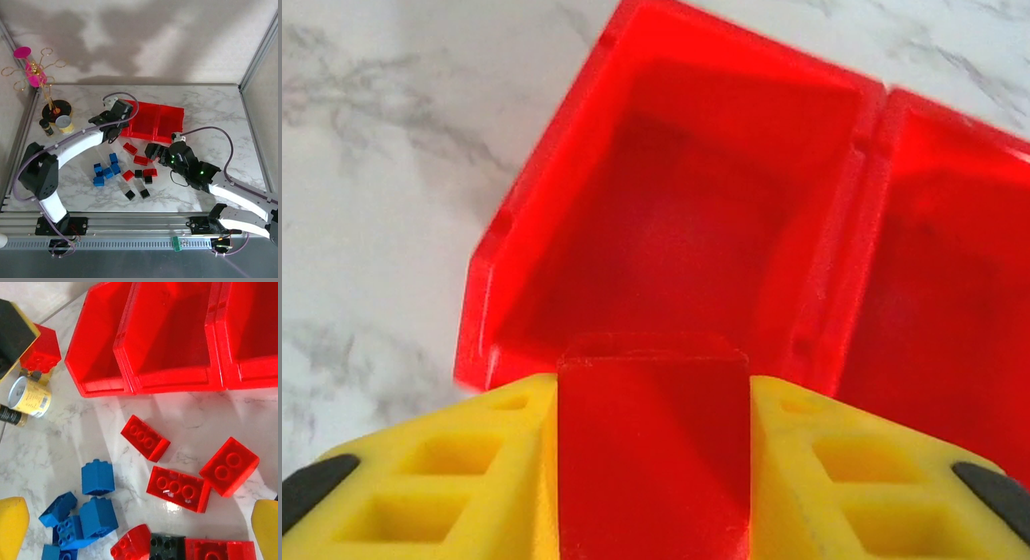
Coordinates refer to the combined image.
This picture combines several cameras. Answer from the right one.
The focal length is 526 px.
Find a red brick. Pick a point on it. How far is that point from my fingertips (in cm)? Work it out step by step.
Where the fingertips would meet: pixel (655, 405), depth ≈ 9.5 cm
Red brick: pixel (652, 457), depth ≈ 8.5 cm
Ahead = object depth - fingertip depth = 8.5 - 9.5 = -1.0 cm
Right of the fingertips ≈ -0.1 cm
Down from the fingertips ≈ 0.5 cm
Distance = sqrt(ahead^2 + right^2 + down^2) = sqrt((-1.0)^2 + (-0.1)^2 + 0.5^2) = 1.1 cm
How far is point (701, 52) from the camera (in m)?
0.233
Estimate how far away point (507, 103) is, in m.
0.291
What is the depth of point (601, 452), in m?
0.085
